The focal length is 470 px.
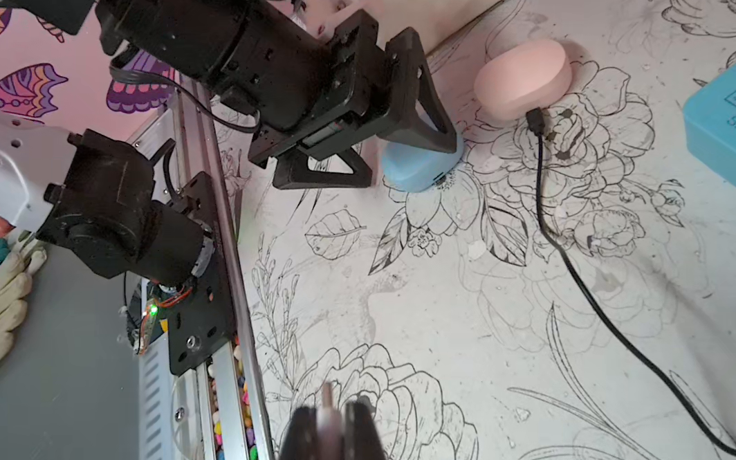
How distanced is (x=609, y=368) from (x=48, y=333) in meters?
0.603

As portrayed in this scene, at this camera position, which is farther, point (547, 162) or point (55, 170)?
point (55, 170)

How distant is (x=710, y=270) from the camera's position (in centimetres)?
23.4

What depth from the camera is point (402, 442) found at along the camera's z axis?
280 mm

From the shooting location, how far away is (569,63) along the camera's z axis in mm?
296

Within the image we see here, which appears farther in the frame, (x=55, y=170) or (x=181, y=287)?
(x=181, y=287)

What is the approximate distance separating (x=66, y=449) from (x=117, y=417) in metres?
0.076

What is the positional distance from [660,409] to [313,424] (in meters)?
0.195

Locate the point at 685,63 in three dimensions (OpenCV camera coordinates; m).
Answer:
(0.180, -0.090, 0.274)

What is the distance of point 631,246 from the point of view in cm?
25.5

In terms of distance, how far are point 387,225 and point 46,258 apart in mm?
572

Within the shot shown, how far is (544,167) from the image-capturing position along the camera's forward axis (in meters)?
0.297

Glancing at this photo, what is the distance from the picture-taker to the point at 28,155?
0.306 metres

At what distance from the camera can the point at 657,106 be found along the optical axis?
274mm

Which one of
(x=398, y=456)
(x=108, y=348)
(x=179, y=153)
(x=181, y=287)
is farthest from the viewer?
(x=179, y=153)

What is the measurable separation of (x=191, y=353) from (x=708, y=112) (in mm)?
378

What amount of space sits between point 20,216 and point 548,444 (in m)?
0.346

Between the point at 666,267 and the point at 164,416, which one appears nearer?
the point at 666,267

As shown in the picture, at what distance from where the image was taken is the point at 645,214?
0.843ft

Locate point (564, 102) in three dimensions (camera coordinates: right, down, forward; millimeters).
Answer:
(125, -78, 305)

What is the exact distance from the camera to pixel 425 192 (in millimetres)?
337

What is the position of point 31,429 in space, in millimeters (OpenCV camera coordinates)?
(-358, 195, 493)

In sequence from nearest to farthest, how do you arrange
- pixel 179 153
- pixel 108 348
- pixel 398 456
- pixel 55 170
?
pixel 398 456 < pixel 55 170 < pixel 108 348 < pixel 179 153
